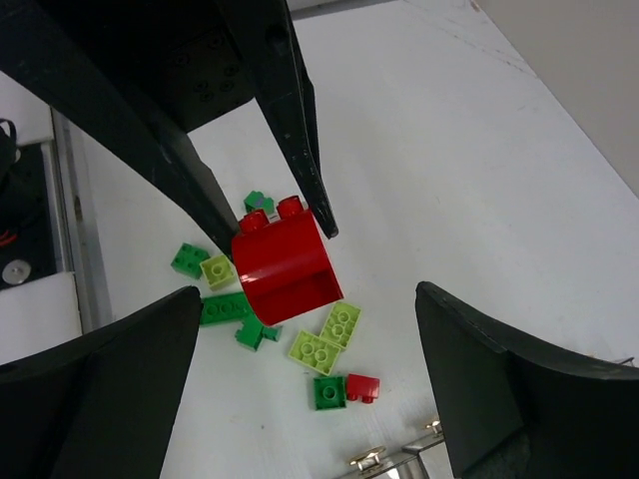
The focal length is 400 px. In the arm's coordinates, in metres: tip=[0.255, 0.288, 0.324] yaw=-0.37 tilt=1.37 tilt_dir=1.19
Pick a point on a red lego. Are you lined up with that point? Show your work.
Red lego: pixel (281, 258)
Where the gripper would land if it went straight down: (307, 293)
Error right in the picture ≈ -0.010 m
Error up in the picture ≈ 0.006 m
Picture right, in the arm's axes = (cos(yaw), sin(yaw)) = (cos(-0.37), sin(-0.37)) = (0.932, -0.362)
Picture up, in the arm's axes = (-sin(yaw), cos(yaw)) = (0.362, 0.932)
Move = error right × picture right + error up × picture up = -0.010 × (0.932, -0.362) + 0.006 × (0.362, 0.932) = (-0.007, 0.009) m
New position = tip + move = (0.255, 0.288) + (-0.007, 0.009) = (0.248, 0.297) m
Length of the move = √((-0.007)² + 0.009²) = 0.011 m
Lined up (within 0.02 m)? 0.011 < 0.02, so yes
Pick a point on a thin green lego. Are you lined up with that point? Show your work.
Thin green lego: pixel (337, 329)
Where the gripper would land if it went straight down: (307, 293)
Error right in the picture ≈ 0.047 m
Error up in the picture ≈ 0.066 m (measured in the arm's xy plane; from this camera angle, the point appears below the landing spot)
Picture right, in the arm's axes = (cos(yaw), sin(yaw)) = (cos(-0.37), sin(-0.37)) = (0.932, -0.362)
Picture up, in the arm's axes = (-sin(yaw), cos(yaw)) = (0.362, 0.932)
Move = error right × picture right + error up × picture up = 0.047 × (0.932, -0.362) + 0.066 × (0.362, 0.932) = (0.068, 0.044) m
New position = tip + move = (0.255, 0.288) + (0.068, 0.044) = (0.323, 0.332) m
Length of the move = √(0.068² + 0.044²) = 0.081 m
Lined up (within 0.02 m)? 0.081 ≥ 0.02, so no
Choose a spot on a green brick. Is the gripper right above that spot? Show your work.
Green brick: pixel (312, 351)
Where the gripper would land if it went straight down: (307, 293)
Error right in the picture ≈ 0.020 m
Error up in the picture ≈ 0.041 m (measured in the arm's xy plane; from this camera angle, the point appears below the landing spot)
Picture right, in the arm's axes = (cos(yaw), sin(yaw)) = (cos(-0.37), sin(-0.37)) = (0.932, -0.362)
Picture up, in the arm's axes = (-sin(yaw), cos(yaw)) = (0.362, 0.932)
Move = error right × picture right + error up × picture up = 0.020 × (0.932, -0.362) + 0.041 × (0.362, 0.932) = (0.033, 0.031) m
New position = tip + move = (0.255, 0.288) + (0.033, 0.031) = (0.288, 0.319) m
Length of the move = √(0.033² + 0.031²) = 0.045 m
Lined up (within 0.02 m)? 0.045 ≥ 0.02, so no
